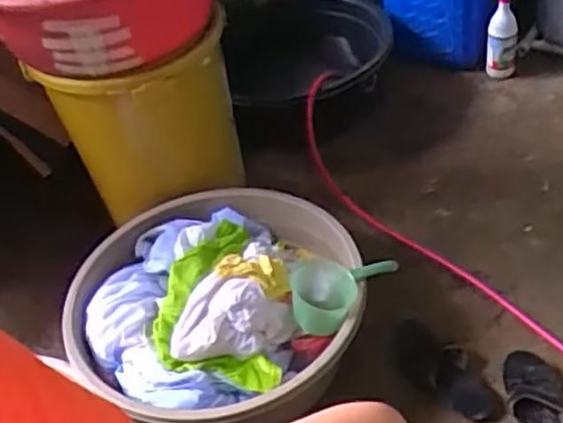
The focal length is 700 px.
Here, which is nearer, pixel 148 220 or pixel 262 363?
pixel 262 363

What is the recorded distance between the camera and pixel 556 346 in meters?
1.436

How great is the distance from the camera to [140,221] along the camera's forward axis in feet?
5.686

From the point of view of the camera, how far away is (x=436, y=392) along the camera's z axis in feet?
4.682

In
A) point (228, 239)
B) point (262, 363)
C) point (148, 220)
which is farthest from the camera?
point (148, 220)

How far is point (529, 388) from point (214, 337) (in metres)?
0.638

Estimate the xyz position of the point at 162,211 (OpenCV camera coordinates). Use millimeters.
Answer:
(-285, 5, 1743)

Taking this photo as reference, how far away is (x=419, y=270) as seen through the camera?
1633mm

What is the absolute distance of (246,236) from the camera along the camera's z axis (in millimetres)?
1572

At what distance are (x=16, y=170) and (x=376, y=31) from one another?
1196 mm

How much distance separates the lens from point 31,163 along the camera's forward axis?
73.35 inches

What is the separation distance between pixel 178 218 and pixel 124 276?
0.200m

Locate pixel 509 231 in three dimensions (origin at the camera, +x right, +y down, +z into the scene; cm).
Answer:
(57.5, 5.0, 173.8)

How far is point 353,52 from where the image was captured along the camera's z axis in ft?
7.990

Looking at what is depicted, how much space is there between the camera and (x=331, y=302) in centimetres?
144.6

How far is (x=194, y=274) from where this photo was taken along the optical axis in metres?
1.459

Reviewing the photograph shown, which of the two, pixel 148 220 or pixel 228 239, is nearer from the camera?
pixel 228 239

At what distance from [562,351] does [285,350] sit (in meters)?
0.588

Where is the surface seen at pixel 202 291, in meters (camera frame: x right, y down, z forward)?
(-0.160, 0.166, 1.444)

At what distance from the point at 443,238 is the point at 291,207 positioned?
0.410 metres

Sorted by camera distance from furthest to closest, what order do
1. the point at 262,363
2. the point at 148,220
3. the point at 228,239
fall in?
the point at 148,220 → the point at 228,239 → the point at 262,363

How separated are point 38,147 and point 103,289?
0.490 m
